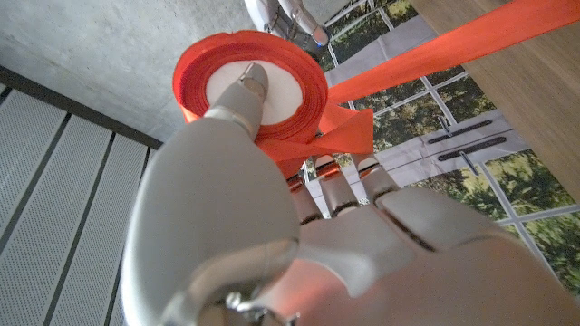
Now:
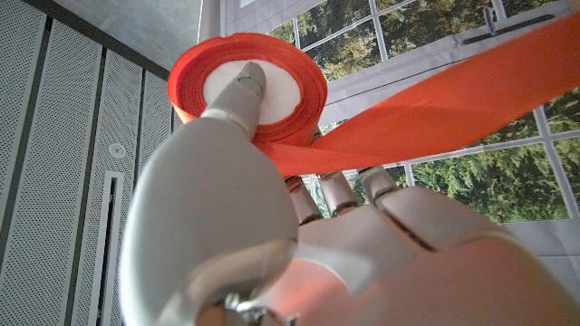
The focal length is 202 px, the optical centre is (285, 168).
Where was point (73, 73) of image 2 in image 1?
[124, 172]
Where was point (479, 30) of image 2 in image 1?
[439, 132]
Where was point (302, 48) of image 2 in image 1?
hidden
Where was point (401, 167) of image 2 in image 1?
hidden
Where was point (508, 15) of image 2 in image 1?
[458, 121]
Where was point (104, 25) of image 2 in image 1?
[151, 132]
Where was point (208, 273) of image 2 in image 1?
on the gripper
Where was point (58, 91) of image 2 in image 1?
[110, 189]
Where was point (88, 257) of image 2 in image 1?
out of view
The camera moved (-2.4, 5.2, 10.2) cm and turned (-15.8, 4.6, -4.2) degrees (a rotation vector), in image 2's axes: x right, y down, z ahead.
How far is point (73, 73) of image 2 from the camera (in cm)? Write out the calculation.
Match in image 1: (124, 172)
Lens distortion: small, but non-square pixels can throw off triangulation
Estimated depth ≈ 96.1 cm
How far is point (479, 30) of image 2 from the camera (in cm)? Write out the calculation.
Match in image 1: (439, 132)
Lens distortion: small, but non-square pixels can throw off triangulation
Estimated depth ≈ 38.5 cm
